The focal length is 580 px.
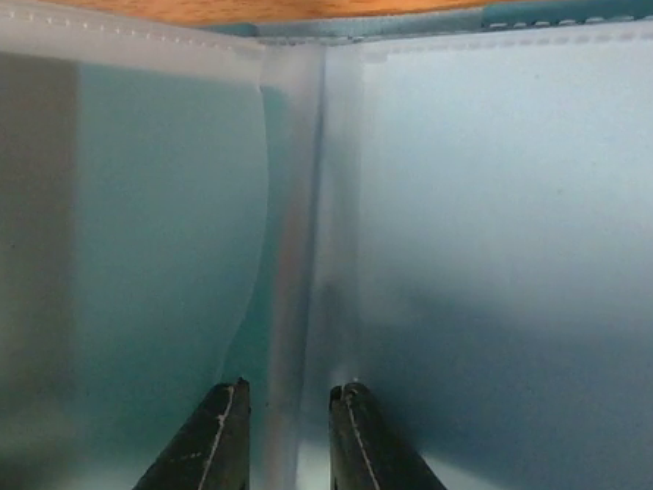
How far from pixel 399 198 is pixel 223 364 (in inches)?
1.58

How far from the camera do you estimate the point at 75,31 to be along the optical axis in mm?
65

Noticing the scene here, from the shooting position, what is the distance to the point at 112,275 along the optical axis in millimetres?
76

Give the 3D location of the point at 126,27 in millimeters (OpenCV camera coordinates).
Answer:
(-25, -28, 70)

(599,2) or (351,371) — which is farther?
(351,371)

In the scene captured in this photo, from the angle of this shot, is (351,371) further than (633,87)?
Yes

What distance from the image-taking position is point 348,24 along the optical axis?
9.5 cm

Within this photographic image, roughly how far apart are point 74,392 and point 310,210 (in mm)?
46

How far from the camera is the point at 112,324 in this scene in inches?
3.06

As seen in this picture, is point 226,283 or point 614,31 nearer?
point 614,31

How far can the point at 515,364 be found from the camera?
83 mm

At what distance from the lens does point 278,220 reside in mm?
99

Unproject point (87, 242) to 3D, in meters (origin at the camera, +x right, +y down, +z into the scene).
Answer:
(-0.031, 0.000, 0.072)

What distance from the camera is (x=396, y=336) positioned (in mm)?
93

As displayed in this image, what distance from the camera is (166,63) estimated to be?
7.6 centimetres

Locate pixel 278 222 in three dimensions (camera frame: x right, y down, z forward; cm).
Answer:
(-0.8, -0.4, 9.9)

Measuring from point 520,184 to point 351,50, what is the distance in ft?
0.11

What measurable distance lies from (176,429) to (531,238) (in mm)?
61

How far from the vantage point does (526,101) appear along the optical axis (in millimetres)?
79

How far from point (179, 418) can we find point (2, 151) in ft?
0.17

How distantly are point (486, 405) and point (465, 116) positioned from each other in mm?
41
